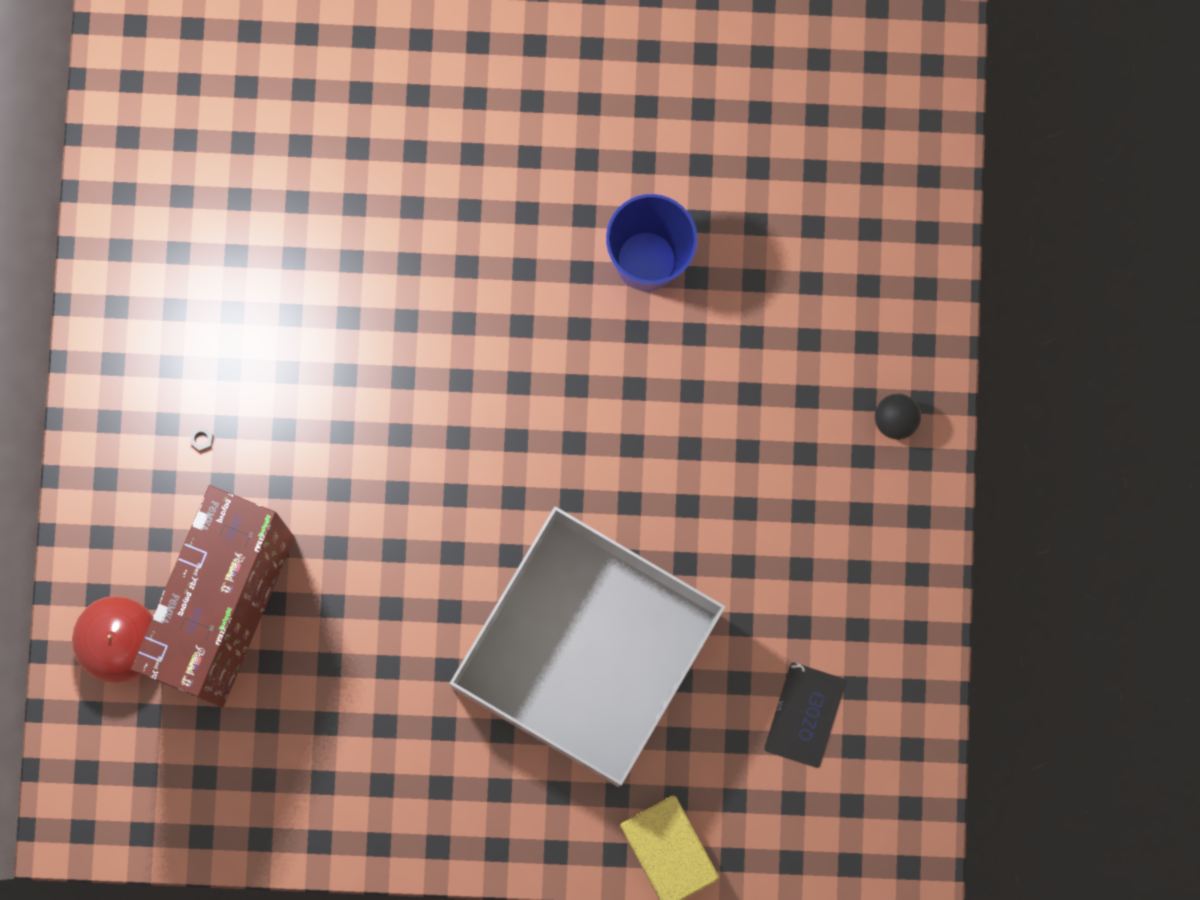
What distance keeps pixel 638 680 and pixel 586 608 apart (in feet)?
0.27

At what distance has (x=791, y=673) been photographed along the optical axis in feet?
8.85

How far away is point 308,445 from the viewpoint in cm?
271.4

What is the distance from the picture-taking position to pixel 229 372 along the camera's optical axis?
272.0cm

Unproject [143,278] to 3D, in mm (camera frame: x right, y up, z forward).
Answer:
(-424, 159, 2729)

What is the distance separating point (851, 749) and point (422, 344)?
54.4cm

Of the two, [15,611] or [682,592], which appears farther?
[15,611]

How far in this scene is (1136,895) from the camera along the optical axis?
11.740ft

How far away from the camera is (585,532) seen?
266.1cm

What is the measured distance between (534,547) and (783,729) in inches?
11.34

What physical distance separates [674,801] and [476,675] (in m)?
0.21

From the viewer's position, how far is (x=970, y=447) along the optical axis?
2.73 meters

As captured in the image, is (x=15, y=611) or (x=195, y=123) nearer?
(x=195, y=123)

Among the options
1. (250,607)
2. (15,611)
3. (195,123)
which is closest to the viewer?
(250,607)

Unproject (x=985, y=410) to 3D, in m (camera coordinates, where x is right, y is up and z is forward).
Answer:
(0.479, 0.049, 3.650)

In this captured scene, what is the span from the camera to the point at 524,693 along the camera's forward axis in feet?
8.81

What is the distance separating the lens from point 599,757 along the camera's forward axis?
8.797 feet
